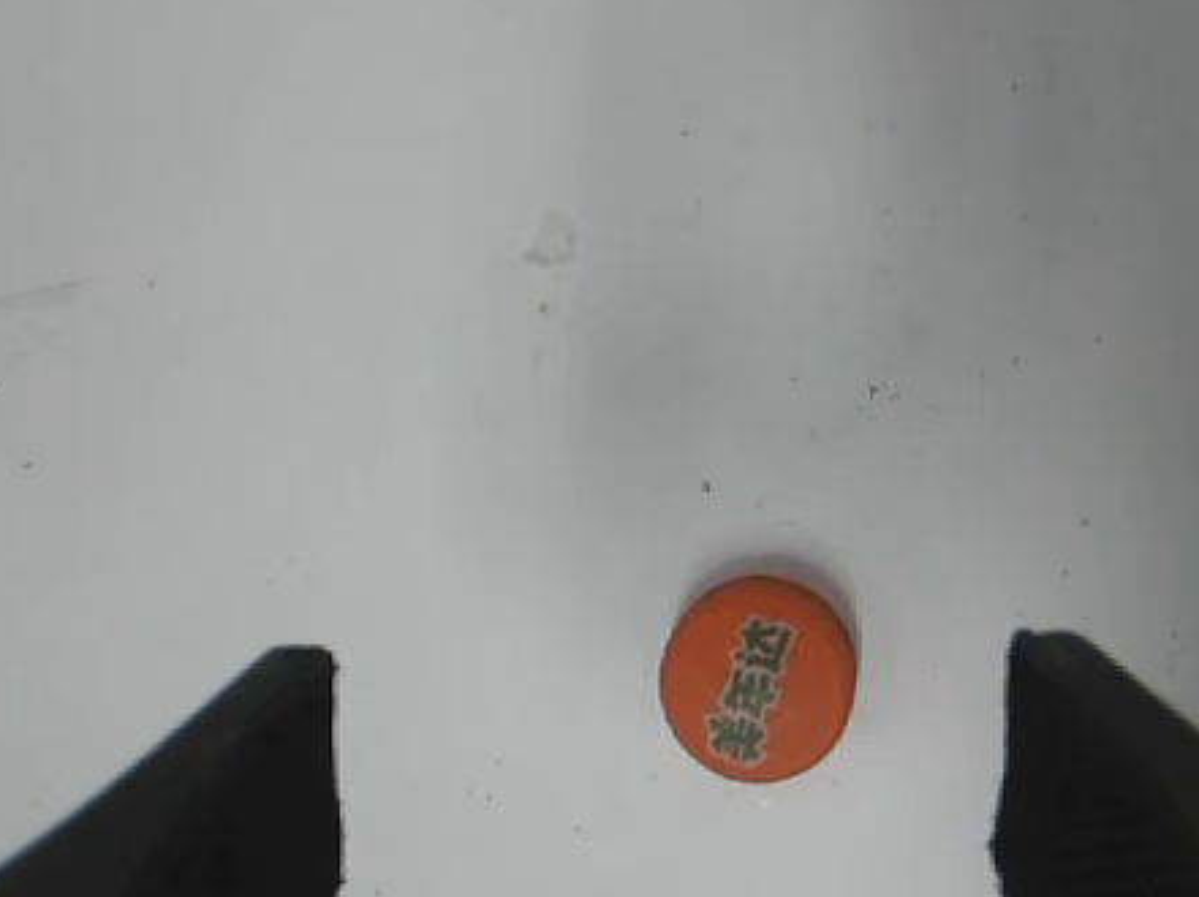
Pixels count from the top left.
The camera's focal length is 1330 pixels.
The span of the orange cap from edge to edge is 29 mm.
The distance between the lens and the orange cap is 197 mm.
